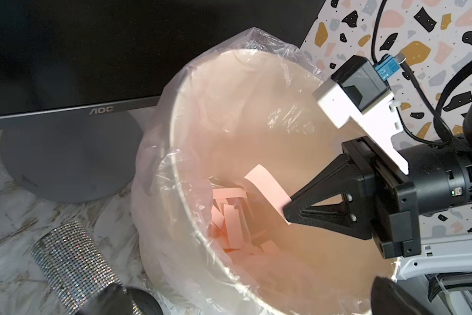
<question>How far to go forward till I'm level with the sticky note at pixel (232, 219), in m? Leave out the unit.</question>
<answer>0.25</answer>
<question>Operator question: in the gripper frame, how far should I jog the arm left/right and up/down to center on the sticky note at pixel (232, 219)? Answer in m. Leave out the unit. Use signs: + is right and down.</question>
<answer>-0.03, 0.19</answer>
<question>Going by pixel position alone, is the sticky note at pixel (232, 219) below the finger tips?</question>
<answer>no</answer>
